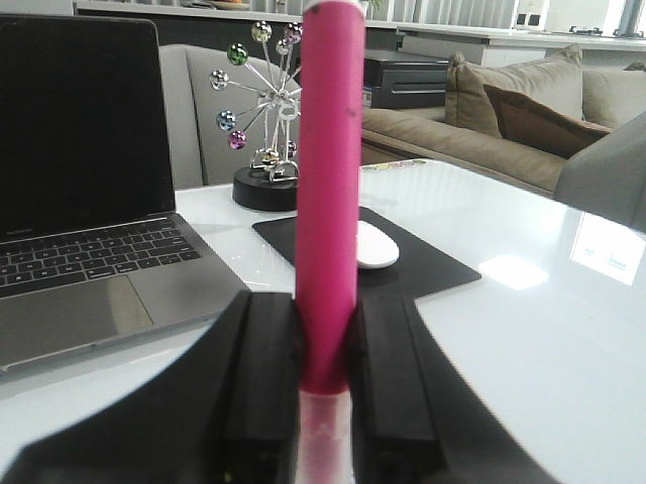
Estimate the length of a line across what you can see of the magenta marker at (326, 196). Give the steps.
Physical size ≈ 1.3 cm
Endpoints: (298, 196), (358, 197)
Size in pixels = √((358 - 298)² + (197 - 196)²) = 60 px
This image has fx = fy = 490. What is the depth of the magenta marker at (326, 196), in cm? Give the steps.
Distance = focal length · physical size / size in pixels = 490 · 1.3 / 60 = 10.6 cm
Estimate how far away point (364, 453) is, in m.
0.08
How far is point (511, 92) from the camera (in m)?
1.37
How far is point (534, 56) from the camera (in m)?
2.23
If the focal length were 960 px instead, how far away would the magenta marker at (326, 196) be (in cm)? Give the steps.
Distance = focal length · physical size / size in pixels = 960 · 1.3 / 60 = 20.8 cm
